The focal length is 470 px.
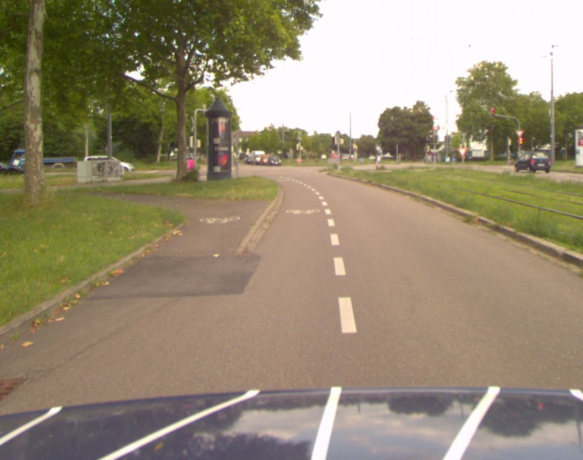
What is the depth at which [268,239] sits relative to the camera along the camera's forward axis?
30.8 ft

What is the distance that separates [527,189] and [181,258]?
1628 centimetres

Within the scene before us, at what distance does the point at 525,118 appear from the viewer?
73985 mm

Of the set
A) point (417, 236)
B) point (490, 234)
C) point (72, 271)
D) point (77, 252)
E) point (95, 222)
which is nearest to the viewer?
point (72, 271)

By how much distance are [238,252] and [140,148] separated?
6470cm

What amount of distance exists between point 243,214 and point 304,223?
198 centimetres

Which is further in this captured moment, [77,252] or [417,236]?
[417,236]

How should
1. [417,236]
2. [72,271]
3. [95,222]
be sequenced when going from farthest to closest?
[95,222] → [417,236] → [72,271]

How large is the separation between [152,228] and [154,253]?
1.90 meters

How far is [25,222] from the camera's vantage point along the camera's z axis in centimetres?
1072

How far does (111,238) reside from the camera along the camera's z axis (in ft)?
29.1

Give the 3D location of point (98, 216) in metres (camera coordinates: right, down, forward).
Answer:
(-4.33, -0.38, 11.31)

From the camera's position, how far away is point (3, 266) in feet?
22.1

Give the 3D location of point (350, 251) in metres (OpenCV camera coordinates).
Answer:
(1.05, 0.33, 7.97)

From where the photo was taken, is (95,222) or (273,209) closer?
(95,222)

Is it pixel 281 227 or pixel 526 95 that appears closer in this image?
pixel 281 227

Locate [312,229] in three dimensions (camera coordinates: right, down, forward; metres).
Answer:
(0.51, -0.03, 10.25)

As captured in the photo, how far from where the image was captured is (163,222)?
34.5 ft

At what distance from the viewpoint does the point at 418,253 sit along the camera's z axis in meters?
7.54

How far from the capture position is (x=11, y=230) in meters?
9.39

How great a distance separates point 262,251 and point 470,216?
5.18m

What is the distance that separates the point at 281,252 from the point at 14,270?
3767 mm

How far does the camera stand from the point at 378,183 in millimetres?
21440
